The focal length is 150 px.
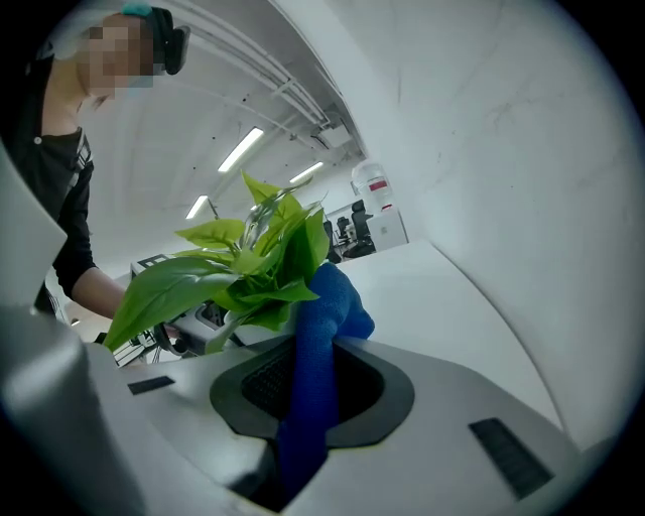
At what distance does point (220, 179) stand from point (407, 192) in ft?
16.25

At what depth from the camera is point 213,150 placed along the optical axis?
257.6 centimetres

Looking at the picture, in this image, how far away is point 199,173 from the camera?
3025 mm

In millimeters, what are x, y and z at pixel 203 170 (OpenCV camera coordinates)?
(-2980, -2202, 3010)

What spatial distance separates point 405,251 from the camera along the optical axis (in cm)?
41.2

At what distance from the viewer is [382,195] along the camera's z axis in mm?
1194

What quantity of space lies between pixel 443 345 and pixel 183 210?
20.555 feet

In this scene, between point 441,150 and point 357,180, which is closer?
point 441,150

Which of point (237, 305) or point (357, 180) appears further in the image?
point (357, 180)

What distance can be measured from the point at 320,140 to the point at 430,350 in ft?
13.28

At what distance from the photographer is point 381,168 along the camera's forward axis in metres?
1.14

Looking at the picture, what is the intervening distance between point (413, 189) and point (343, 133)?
139.76 inches

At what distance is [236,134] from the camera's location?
2.46m

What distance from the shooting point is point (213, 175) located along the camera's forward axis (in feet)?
11.14

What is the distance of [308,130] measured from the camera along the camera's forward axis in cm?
295.5

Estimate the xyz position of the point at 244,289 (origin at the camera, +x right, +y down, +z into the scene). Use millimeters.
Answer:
(-60, 26, 112)

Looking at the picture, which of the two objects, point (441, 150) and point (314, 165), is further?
point (314, 165)
